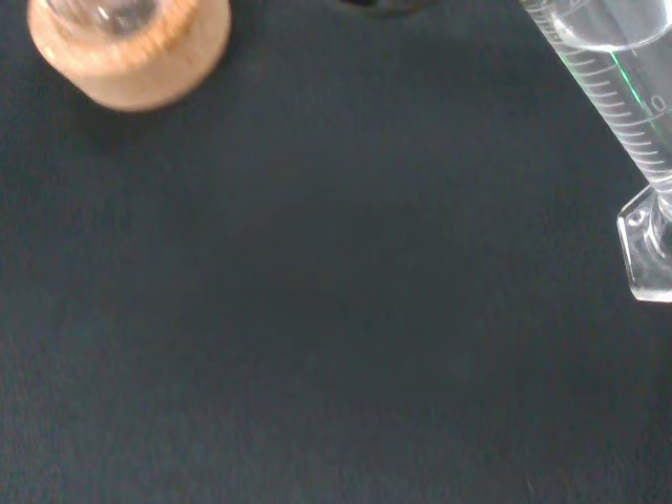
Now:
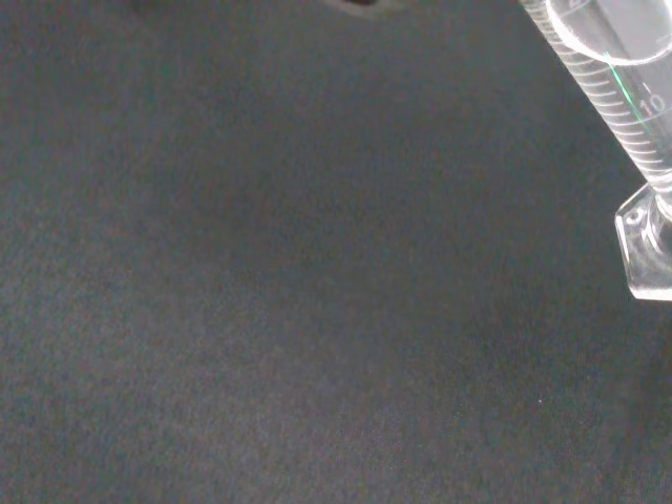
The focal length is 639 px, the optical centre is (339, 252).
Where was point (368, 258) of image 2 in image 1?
[332, 353]
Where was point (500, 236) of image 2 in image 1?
[464, 314]
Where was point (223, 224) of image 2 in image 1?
[183, 335]
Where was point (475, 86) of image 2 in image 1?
[419, 170]
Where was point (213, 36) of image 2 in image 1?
[165, 155]
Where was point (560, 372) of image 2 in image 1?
[548, 453]
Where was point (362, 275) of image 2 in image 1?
[328, 371]
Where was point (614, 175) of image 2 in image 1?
[569, 239]
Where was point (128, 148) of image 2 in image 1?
[87, 271]
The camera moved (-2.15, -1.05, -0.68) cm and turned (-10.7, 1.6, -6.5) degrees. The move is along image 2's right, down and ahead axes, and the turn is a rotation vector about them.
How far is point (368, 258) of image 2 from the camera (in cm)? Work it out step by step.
In image 1: (332, 353)
Lens distortion: small
Corrected for the turn = (332, 353) rotated by (10.7, -1.6, 6.5) degrees = (310, 231)
Parallax in x = 310 − 368 = -58 px
Pixels from centre = 310 − 339 = -29 px
Depth = (focal length × move right − pixels from centre × move ahead) ÷ parallax = (639 × (-2.15) − (-29) × (-0.68)) ÷ (-58) = (-1373.85 − 19.72) ÷ (-58) = -1393.57 ÷ (-58) = 24.0 cm
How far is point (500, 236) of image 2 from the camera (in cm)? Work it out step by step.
In image 1: (464, 314)
Lens distortion: small
Corrected for the turn = (464, 314) rotated by (10.7, -1.6, 6.5) degrees = (444, 207)
Parallax in x = 444 − 500 = -56 px
Pixels from centre = 444 − 339 = 105 px
Depth = (focal length × move right − pixels from centre × move ahead) ÷ parallax = (639 × (-2.15) − 105 × (-0.68)) ÷ (-56) = (-1373.85 − (-71.4)) ÷ (-56) = -1302.45 ÷ (-56) = 23.3 cm
